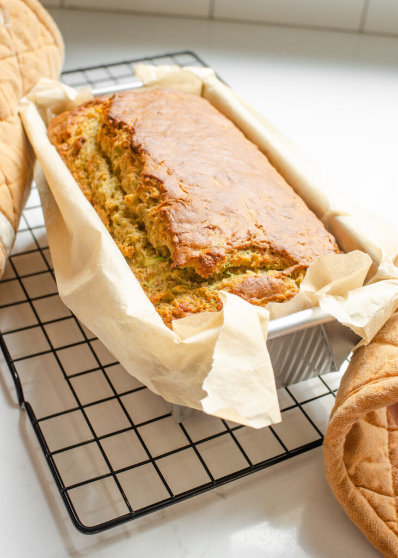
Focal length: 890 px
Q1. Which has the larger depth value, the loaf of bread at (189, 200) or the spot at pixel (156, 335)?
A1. loaf of bread at (189, 200)

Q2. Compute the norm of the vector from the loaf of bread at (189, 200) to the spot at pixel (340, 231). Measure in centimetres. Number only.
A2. 9.6

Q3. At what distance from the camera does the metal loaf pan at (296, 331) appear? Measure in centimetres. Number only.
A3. 47.8

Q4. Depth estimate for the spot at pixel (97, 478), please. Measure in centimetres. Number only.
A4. 49.2

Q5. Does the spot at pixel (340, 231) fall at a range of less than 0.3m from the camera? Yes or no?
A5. No.

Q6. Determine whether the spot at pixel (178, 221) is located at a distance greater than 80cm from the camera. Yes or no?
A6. No.

